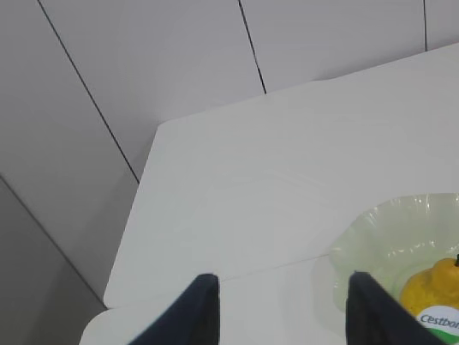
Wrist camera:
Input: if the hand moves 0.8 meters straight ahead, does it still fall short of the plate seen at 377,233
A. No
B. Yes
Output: A.
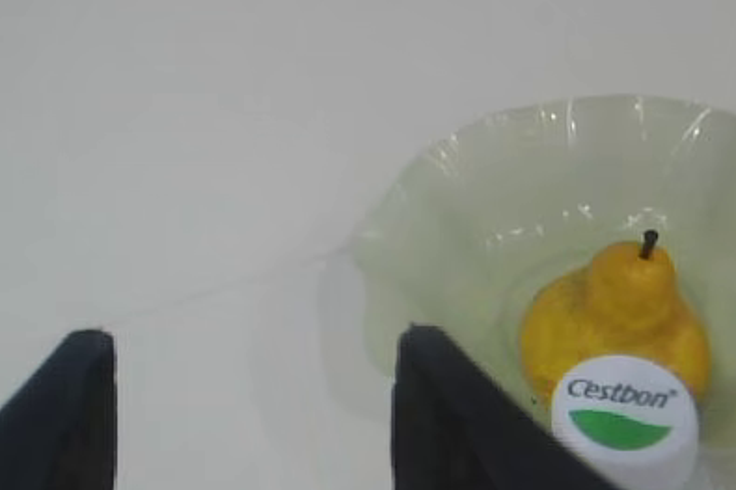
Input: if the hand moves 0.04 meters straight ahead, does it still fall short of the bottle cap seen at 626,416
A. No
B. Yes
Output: B.
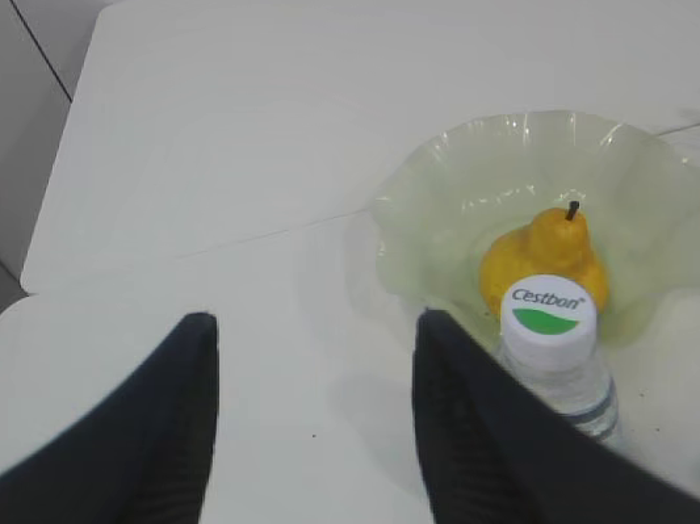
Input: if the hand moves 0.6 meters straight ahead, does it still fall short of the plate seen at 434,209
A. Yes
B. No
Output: B.
